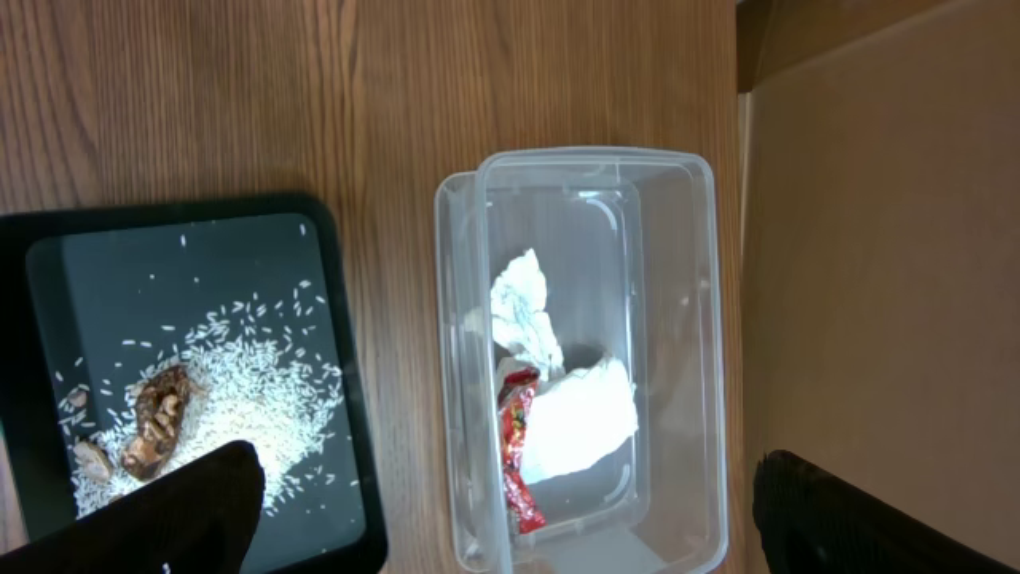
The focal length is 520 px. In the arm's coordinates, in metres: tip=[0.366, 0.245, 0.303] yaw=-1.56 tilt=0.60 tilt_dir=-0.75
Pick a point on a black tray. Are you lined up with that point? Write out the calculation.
Black tray: pixel (80, 273)
Spot straight below the gripper: (327, 320)
Offset right in the image ≈ -0.145 m
Offset up in the image ≈ 0.033 m
Image right, in the arm's axes = (cos(yaw), sin(yaw)) = (cos(-1.56), sin(-1.56)) = (0.011, -1.000)
Image up, in the arm's axes = (-sin(yaw), cos(yaw)) = (1.000, 0.011)
Move = offset right * image right + offset up * image up = -0.145 * (0.011, -1.000) + 0.033 * (1.000, 0.011) = (0.031, 0.145) m
Goal = tip + move = (0.366, 0.245) + (0.031, 0.145) = (0.397, 0.390) m
Length of the move = sqrt(0.031^2 + 0.145^2) = 0.148 m
Lined up (within 0.02 m)? 0.148 >= 0.02, so no
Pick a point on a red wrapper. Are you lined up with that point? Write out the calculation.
Red wrapper: pixel (521, 381)
Spot straight below the gripper: (327, 320)
Offset right in the image ≈ 0.129 m
Offset up in the image ≈ -0.043 m
Image right, in the arm's axes = (cos(yaw), sin(yaw)) = (cos(-1.56), sin(-1.56)) = (0.011, -1.000)
Image up, in the arm's axes = (-sin(yaw), cos(yaw)) = (1.000, 0.011)
Move = offset right * image right + offset up * image up = 0.129 * (0.011, -1.000) + (-0.043) * (1.000, 0.011) = (-0.042, -0.129) m
Goal = tip + move = (0.366, 0.245) + (-0.042, -0.129) = (0.324, 0.116) m
Length of the move = sqrt((-0.042)^2 + (-0.129)^2) = 0.136 m
Lined up (within 0.02 m)? 0.136 >= 0.02, so no
